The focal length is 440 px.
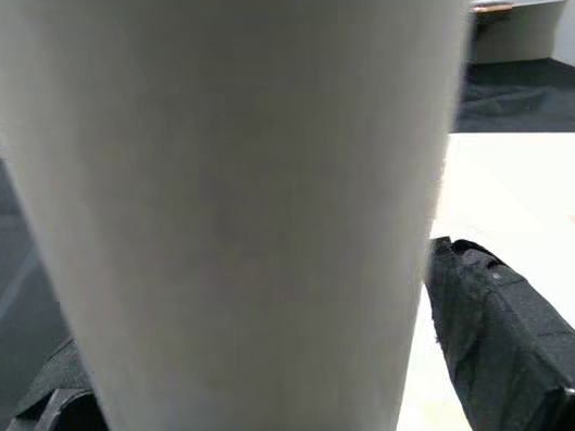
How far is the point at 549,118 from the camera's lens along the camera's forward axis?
0.582 m

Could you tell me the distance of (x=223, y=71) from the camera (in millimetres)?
41

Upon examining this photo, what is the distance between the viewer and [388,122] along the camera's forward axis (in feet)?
0.153

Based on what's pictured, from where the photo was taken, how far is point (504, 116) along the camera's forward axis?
60.1cm

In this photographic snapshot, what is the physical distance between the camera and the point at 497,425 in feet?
0.230

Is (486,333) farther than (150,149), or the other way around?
(486,333)

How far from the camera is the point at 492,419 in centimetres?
7.1

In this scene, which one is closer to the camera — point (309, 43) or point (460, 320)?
point (309, 43)

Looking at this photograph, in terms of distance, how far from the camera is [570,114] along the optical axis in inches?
23.33

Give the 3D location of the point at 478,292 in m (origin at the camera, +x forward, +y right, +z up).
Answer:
(0.075, 0.032, -0.013)

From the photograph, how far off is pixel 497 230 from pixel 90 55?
1.075 ft

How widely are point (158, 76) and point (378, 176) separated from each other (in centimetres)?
2.6

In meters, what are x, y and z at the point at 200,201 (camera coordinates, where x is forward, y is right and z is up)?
(0.046, -0.009, 0.001)

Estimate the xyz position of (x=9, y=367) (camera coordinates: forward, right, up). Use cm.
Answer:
(27.5, -17.9, -9.8)

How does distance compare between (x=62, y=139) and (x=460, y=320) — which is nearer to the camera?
(x=62, y=139)

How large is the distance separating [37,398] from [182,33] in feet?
0.183

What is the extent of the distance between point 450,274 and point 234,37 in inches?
2.43

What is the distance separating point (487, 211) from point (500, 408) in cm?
29.7

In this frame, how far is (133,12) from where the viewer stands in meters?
0.040

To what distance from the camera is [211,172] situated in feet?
0.147

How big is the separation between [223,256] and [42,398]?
0.038 m
